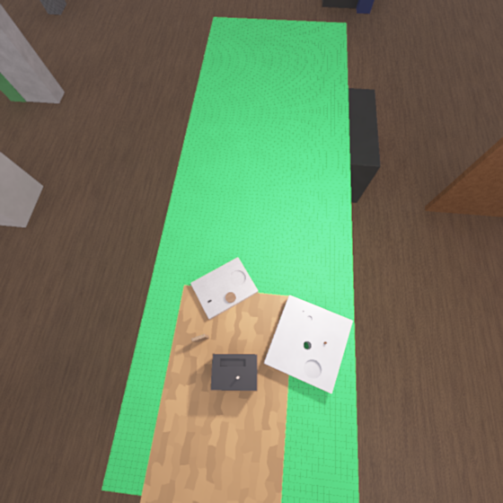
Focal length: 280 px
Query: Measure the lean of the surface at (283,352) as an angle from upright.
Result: roughly 90°
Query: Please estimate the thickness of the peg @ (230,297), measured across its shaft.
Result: roughly 1 in
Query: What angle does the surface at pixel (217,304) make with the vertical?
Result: roughly 90°
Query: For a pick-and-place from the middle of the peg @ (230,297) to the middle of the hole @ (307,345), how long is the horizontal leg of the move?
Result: roughly 8 in
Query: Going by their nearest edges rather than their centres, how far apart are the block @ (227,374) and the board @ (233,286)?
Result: roughly 3 in
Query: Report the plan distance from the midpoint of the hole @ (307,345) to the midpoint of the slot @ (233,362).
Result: roughly 6 in
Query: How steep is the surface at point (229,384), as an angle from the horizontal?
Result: roughly 0°
